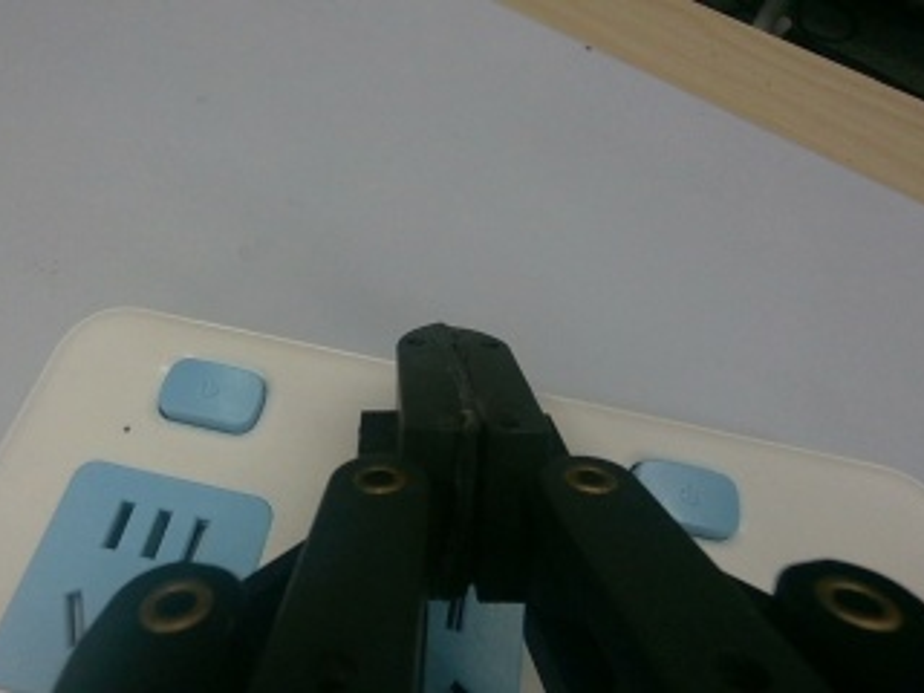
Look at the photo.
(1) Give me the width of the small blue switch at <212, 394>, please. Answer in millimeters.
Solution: I'd say 12 mm.
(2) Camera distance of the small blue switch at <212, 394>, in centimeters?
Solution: About 11.1 cm.
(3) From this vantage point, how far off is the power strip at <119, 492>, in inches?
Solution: Its depth is about 4.0 in.
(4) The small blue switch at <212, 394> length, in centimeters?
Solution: Maybe 1.8 cm.
